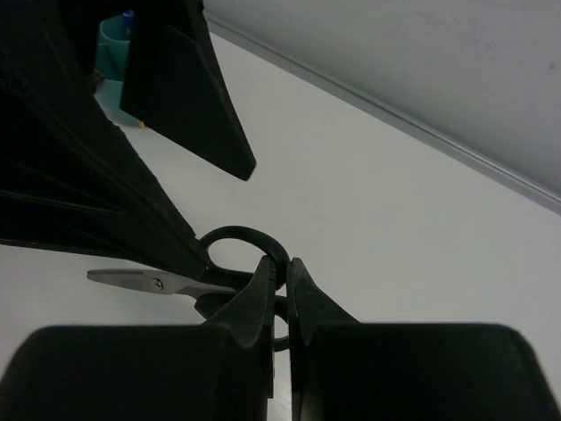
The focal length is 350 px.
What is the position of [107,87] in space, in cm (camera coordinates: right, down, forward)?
(-22.4, -15.9, 45.4)

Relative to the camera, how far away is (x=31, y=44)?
0.079m

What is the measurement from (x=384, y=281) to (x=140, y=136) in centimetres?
39.3

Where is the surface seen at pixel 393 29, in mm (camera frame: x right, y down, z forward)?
(166, -264, 507)

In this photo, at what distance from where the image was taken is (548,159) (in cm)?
50.4

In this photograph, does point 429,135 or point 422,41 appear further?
point 429,135

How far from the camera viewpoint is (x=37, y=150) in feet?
0.333

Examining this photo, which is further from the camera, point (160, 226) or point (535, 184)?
point (535, 184)

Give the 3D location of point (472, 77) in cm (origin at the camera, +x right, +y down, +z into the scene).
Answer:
(27.1, -18.9, 48.8)

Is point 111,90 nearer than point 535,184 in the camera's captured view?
Yes

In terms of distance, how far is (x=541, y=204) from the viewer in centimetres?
49.4

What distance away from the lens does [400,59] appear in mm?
533

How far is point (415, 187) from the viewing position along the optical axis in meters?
0.490

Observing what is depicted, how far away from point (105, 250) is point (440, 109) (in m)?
0.557

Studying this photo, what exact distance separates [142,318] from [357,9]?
0.515 m

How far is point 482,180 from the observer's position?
50.0 cm

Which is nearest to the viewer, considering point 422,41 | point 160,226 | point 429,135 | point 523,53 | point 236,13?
point 160,226

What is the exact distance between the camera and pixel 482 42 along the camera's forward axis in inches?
17.73

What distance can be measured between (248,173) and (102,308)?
0.304 m

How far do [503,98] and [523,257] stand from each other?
8.71 inches

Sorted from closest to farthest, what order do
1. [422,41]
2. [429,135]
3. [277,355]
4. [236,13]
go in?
1. [277,355]
2. [422,41]
3. [429,135]
4. [236,13]

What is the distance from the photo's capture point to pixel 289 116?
54.2cm

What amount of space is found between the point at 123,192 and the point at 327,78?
1.848ft
